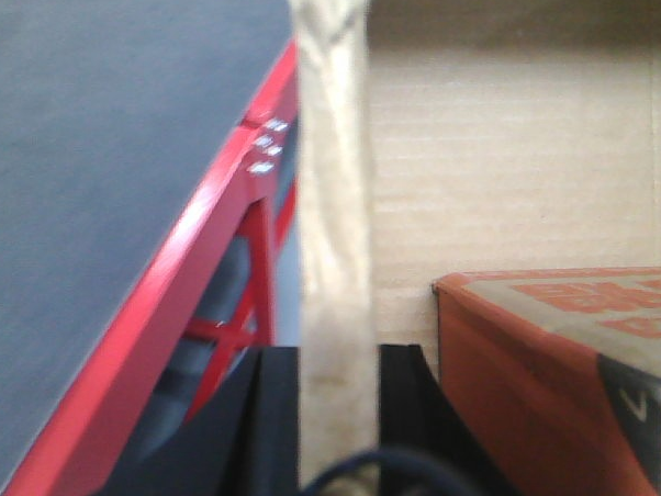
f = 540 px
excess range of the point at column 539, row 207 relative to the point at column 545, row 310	6 centimeters
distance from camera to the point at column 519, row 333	19 centimeters
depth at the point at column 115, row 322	46 centimeters
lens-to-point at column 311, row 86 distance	8 centimeters
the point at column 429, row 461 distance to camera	8 centimeters
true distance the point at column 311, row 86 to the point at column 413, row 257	19 centimeters
